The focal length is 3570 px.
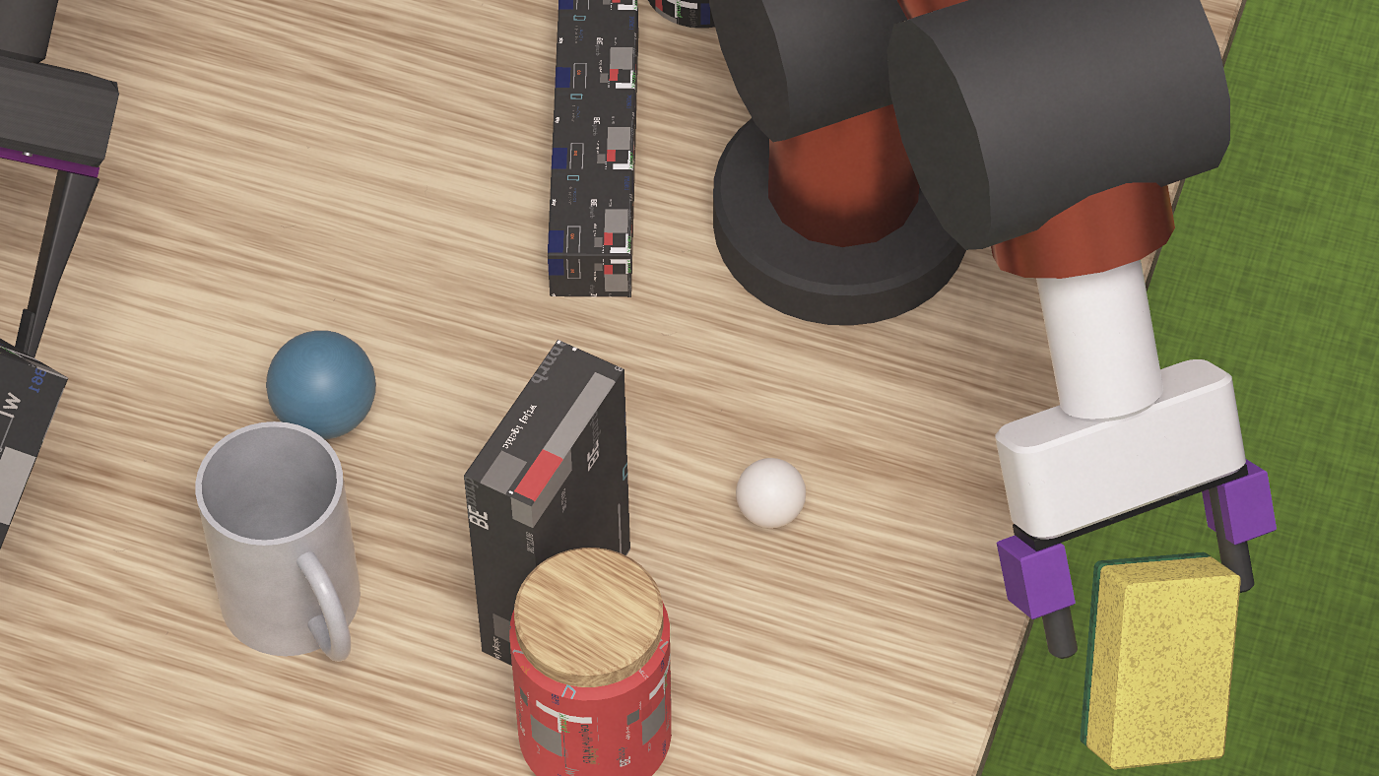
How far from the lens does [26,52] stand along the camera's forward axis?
1706 mm

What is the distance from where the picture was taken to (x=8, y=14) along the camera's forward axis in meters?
1.699

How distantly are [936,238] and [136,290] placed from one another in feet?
1.411

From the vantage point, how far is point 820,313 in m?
1.895

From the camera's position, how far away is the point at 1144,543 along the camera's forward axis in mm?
2698

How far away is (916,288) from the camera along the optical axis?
1.892 metres

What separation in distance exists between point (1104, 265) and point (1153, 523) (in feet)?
3.847

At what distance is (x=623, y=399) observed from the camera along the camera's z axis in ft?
5.616

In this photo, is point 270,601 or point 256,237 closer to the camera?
point 270,601

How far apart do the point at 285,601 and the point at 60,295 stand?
10.60 inches

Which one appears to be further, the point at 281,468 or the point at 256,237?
the point at 256,237

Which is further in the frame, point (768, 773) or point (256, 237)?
point (256, 237)

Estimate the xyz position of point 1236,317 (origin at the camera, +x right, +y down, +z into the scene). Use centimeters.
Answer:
(43.2, -5.6, 281.7)

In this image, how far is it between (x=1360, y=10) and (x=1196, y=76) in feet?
4.970

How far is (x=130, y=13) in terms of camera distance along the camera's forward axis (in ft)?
6.667

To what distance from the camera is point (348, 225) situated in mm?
1946

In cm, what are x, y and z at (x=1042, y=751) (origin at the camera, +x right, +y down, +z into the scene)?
(25.7, 26.5, 259.7)
